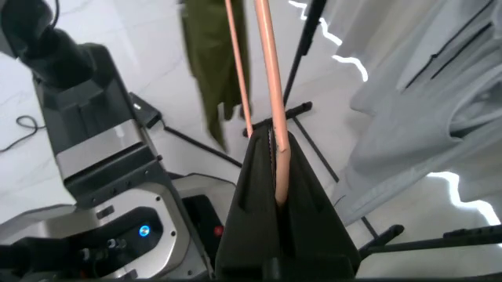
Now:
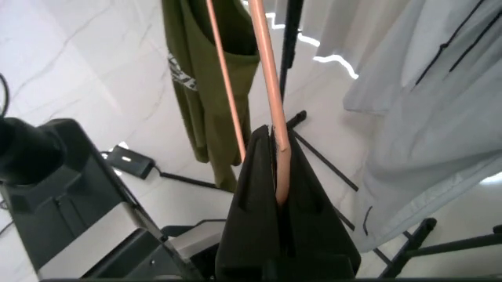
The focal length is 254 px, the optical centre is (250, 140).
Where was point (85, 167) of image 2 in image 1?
[107, 86]
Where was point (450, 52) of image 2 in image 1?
[438, 62]
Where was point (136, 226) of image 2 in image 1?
[139, 140]
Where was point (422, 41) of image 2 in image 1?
[421, 51]
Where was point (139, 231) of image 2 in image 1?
[140, 144]
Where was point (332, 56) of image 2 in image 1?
[351, 59]
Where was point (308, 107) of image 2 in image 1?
[315, 100]
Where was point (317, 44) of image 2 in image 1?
[339, 43]
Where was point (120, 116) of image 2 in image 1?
[139, 67]
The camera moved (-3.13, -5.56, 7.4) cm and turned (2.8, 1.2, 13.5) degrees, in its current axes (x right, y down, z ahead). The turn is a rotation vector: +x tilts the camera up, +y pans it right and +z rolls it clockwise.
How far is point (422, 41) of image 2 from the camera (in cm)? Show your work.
In image 1: (421, 51)
Lens distortion: small
Without the rotation = (421, 51) rotated by (-2.8, -1.2, -13.5) degrees = (387, 30)
Parallax in x = 387 - 422 = -35 px
Pixels from centre = 387 - 250 = 137 px
Depth = (focal length * move right - pixels from centre * move ahead) / parallax = (254 * (-3.13) - 137 * 7.4) / (-35) = (-795.02 - 1013.8) / (-35) = -1808.82 / (-35) = 51.7 cm
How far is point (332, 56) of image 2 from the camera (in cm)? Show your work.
In image 1: (351, 59)
Lens distortion: small
Without the rotation = (351, 59) rotated by (-2.8, -1.2, -13.5) degrees = (324, 53)
Parallax in x = 324 - 332 = -8 px, too small to triangulate
Depth ≈ 149.8 cm
